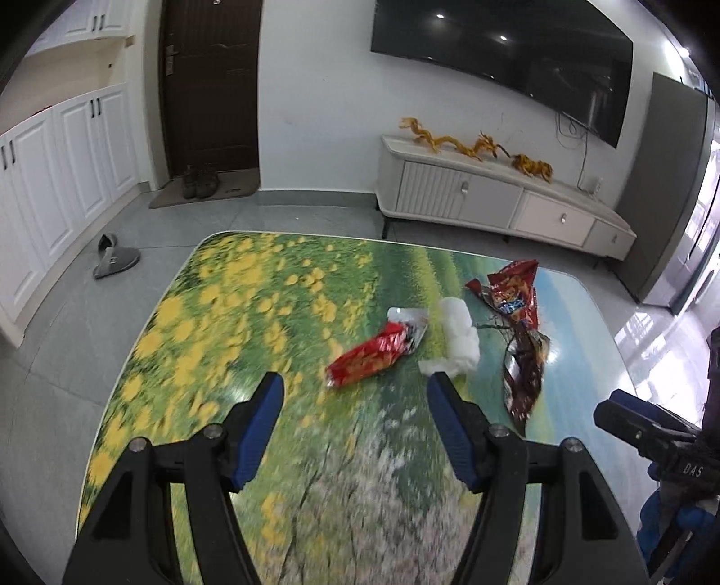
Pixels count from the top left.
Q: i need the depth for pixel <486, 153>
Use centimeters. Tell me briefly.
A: The distance from the camera to pixel <486, 153> is 110.8 centimeters.
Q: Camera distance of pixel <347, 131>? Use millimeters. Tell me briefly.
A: Pixel <347, 131> appears at a camera distance of 1116 millimeters.
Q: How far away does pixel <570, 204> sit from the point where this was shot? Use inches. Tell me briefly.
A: In camera coordinates, pixel <570, 204> has a depth of 41.0 inches.
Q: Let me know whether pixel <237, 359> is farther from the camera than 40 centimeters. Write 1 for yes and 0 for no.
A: 0
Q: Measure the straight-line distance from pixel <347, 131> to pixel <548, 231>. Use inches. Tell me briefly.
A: The distance from pixel <347, 131> to pixel <548, 231> is 45.1 inches.
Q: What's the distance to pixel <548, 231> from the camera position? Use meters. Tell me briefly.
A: In camera coordinates, pixel <548, 231> has a depth of 1.175 meters.
